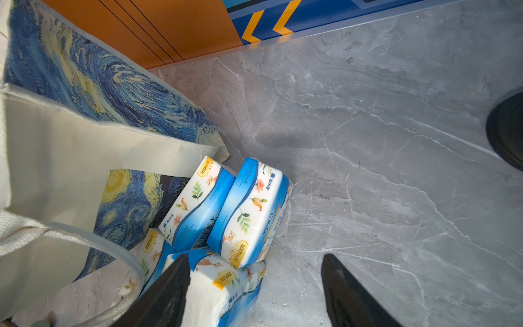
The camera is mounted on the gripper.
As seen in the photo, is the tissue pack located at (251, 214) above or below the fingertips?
above
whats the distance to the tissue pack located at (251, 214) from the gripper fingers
6.1 inches
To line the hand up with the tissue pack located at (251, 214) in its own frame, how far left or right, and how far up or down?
left by 0.3 inches; down by 3.3 inches
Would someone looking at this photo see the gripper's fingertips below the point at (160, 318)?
no
